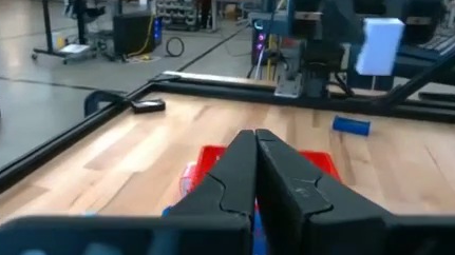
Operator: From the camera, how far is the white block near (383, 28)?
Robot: Approximately 35.7 centimetres.
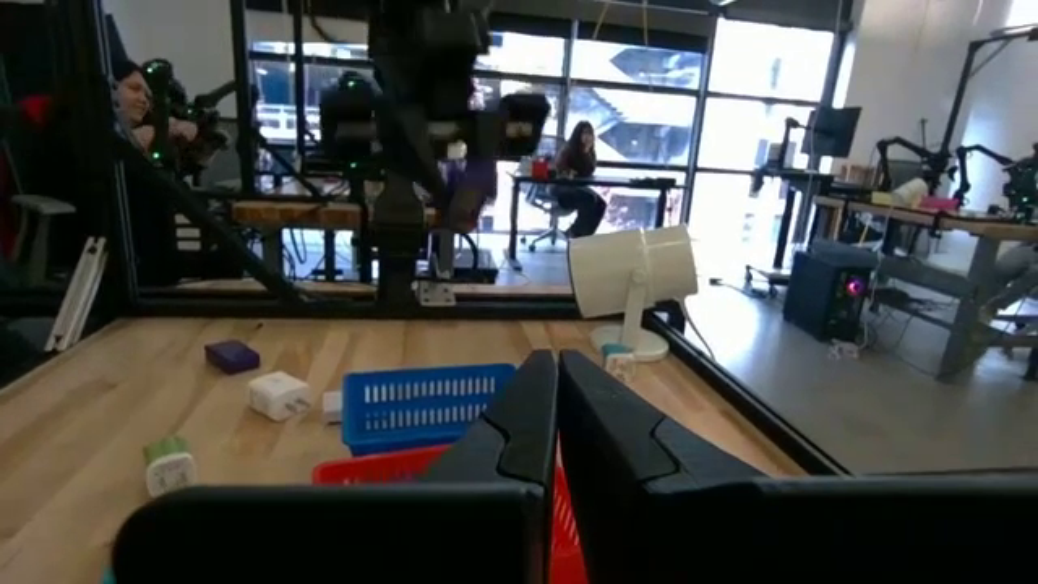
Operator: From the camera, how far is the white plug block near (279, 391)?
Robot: Approximately 48.3 centimetres.
